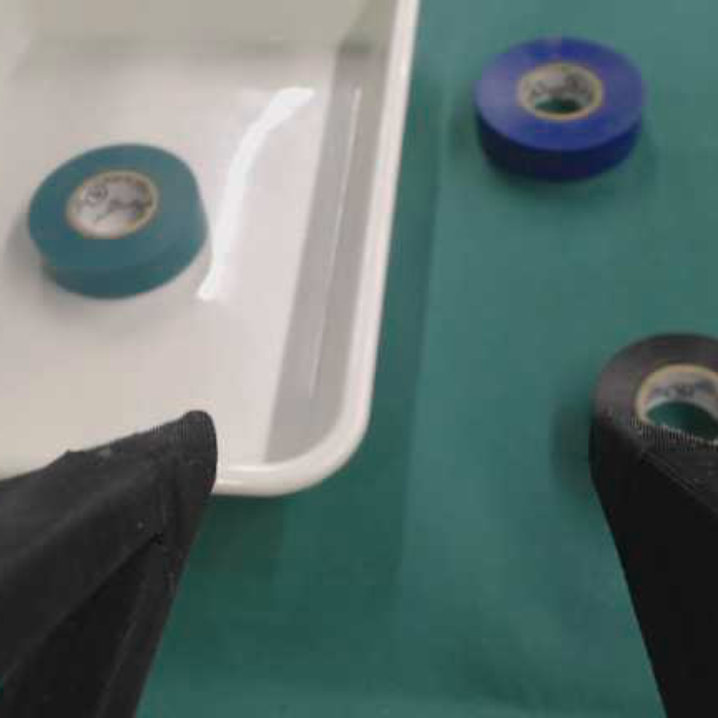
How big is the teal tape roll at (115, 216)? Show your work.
Actual size ≈ 6.8 cm
Edge pixels: (36, 243), (200, 199)
Apparent size = √((200 − 36)² + (243 − 199)²) = 170 px
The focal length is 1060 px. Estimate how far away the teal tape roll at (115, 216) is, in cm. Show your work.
Depth = focal length × actual size ÷ apparent size = 1060 × 6.8 ÷ 170 = 42.4 cm
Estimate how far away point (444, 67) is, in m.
0.506
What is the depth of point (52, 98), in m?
0.507
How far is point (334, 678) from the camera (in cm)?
34.1
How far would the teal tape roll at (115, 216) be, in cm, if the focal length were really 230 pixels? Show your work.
Depth = focal length × actual size ÷ apparent size = 230 × 6.8 ÷ 170 = 9.2 cm
